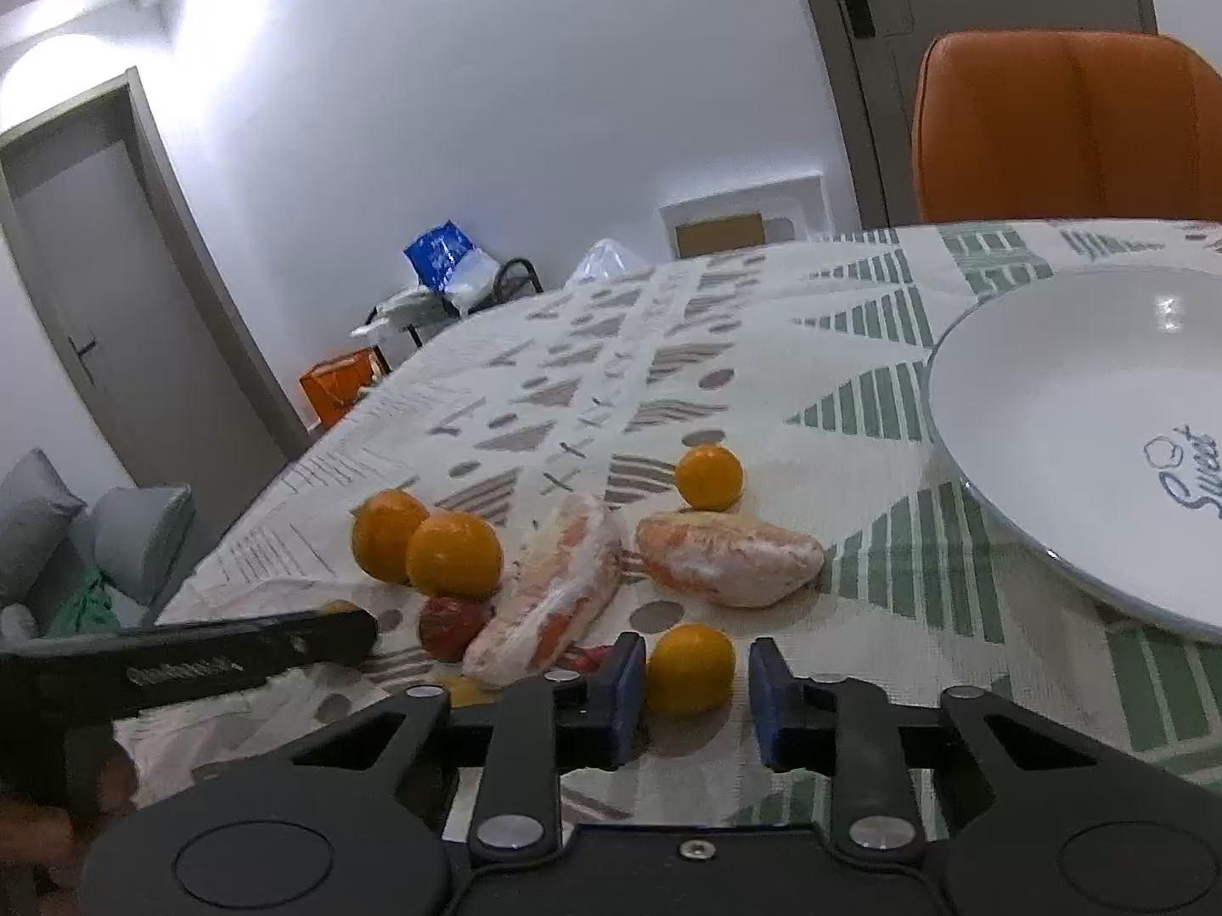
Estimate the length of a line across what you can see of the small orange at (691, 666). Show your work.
Physical span ≈ 2.6 cm
Edge pixels: (691, 623), (691, 716)
Span in pixels = 716 − 623 = 93 px
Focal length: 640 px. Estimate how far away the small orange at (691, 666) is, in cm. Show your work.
Depth = focal length × physical span / span in pixels = 640 × 2.6 / 93 = 17.9 cm
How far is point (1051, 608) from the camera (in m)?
0.159
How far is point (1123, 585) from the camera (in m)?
0.149
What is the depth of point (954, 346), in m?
0.213
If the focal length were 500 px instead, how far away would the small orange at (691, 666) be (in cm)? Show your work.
Depth = focal length × physical span / span in pixels = 500 × 2.6 / 93 = 14.0 cm
